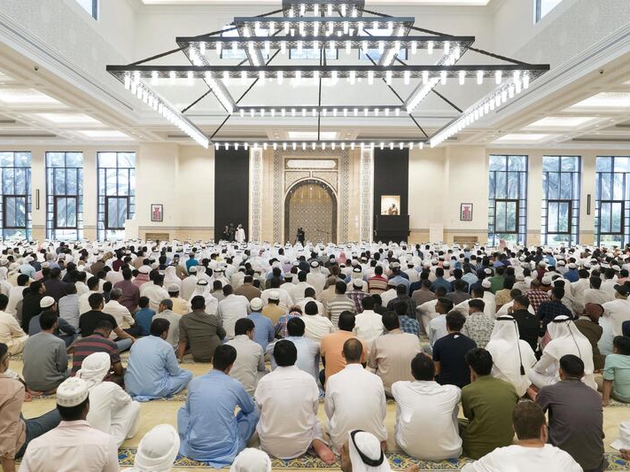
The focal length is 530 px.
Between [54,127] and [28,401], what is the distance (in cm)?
1542

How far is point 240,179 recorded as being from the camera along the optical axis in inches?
833

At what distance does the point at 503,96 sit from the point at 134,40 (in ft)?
42.0

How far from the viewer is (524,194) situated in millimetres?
22017

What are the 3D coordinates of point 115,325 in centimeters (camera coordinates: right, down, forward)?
(-190, 85, 496)

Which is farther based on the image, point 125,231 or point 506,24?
point 125,231

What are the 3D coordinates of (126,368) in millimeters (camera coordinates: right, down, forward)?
(-1669, 1175, 4606)

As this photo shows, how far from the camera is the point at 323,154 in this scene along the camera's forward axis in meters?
21.6

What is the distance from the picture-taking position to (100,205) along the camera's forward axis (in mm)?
21508

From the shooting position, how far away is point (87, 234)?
21401 mm

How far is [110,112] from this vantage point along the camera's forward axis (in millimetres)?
14480

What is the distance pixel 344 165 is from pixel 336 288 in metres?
16.0

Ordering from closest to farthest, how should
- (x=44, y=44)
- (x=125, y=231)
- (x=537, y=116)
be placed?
(x=44, y=44), (x=537, y=116), (x=125, y=231)

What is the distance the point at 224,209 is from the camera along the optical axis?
21192mm

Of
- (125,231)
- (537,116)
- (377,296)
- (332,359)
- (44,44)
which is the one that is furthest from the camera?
(125,231)

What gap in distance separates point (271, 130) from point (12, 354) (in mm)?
12785

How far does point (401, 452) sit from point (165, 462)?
6.51ft

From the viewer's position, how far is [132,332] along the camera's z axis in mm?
5959

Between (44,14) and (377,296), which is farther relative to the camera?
(44,14)

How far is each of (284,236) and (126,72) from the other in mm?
14511

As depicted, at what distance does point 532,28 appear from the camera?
13794mm

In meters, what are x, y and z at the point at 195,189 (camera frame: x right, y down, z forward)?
(-4.86, -1.91, 21.24)

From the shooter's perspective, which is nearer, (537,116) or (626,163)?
(537,116)
